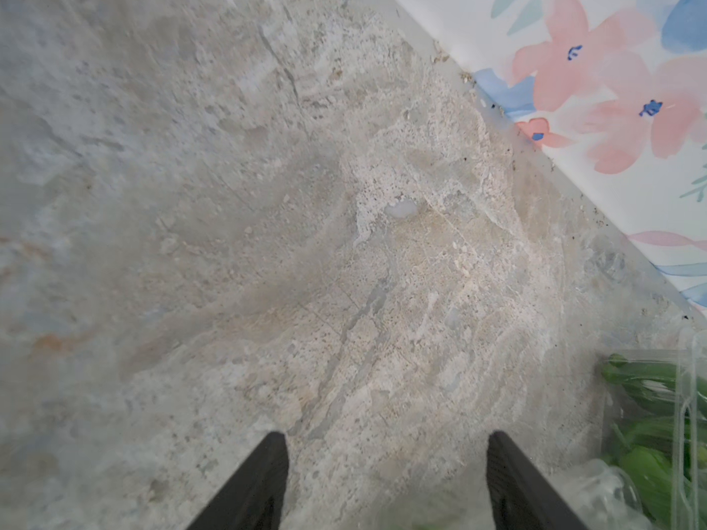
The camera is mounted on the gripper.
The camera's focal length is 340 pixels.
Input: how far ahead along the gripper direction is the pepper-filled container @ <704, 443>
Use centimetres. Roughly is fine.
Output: 9 cm
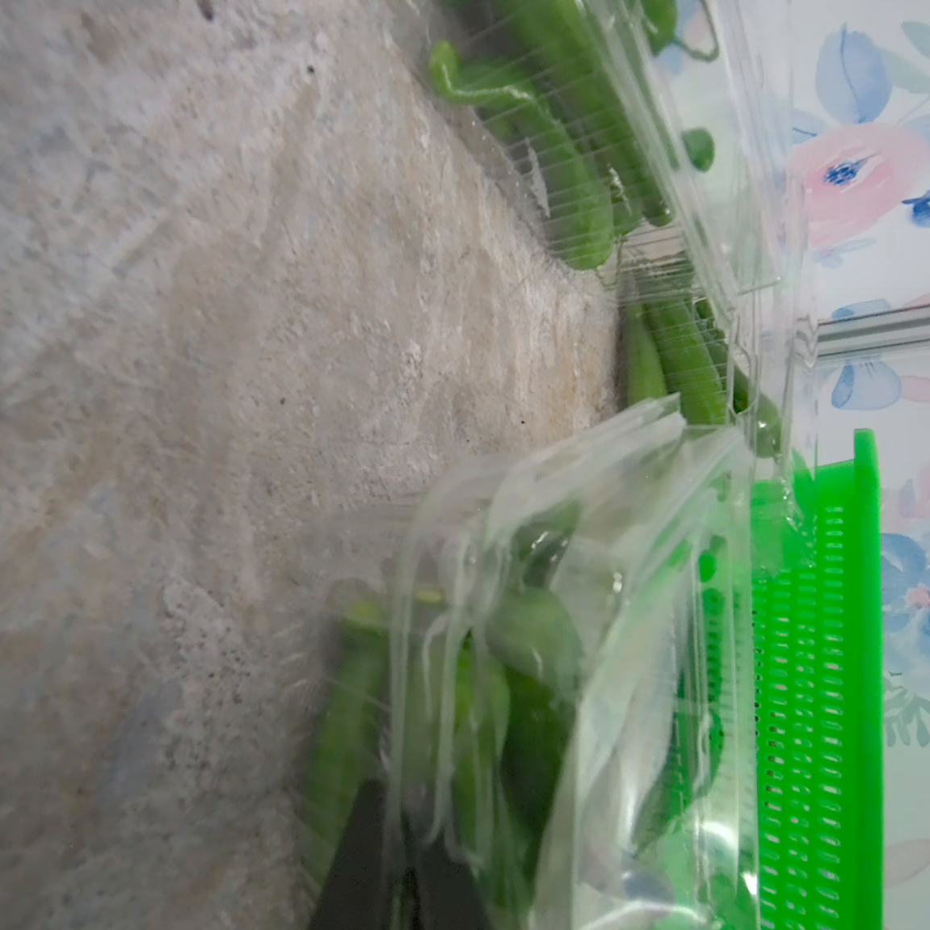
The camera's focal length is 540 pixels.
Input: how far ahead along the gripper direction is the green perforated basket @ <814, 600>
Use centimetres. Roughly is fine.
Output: 19 cm
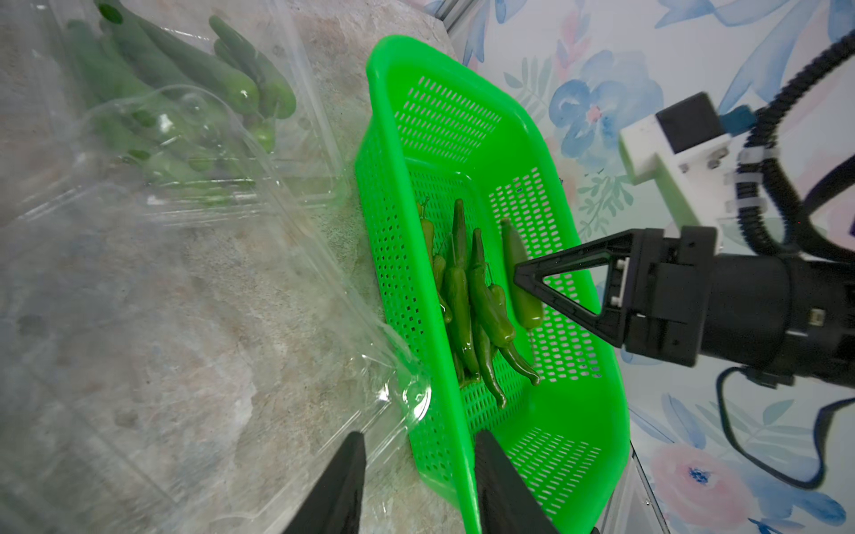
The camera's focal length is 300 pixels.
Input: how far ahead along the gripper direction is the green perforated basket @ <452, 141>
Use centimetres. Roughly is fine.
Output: 32 cm
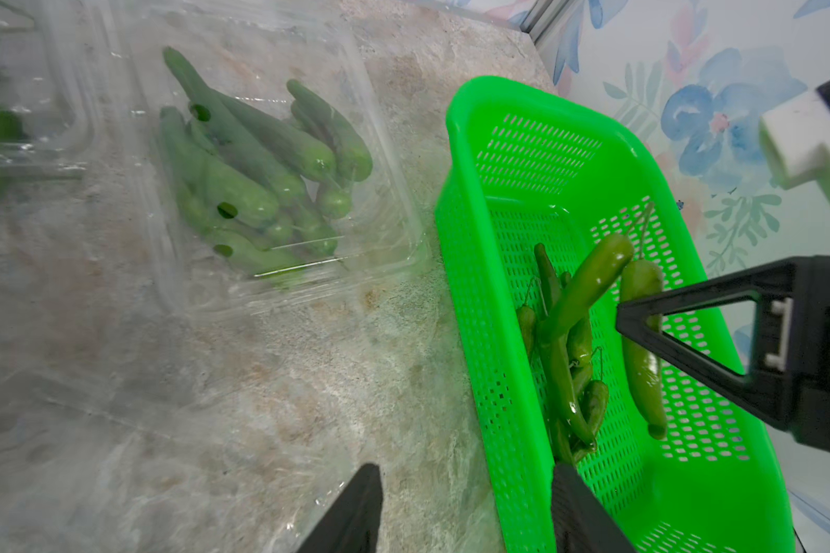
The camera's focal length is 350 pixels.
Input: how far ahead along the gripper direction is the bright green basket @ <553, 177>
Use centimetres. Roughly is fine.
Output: 31 cm
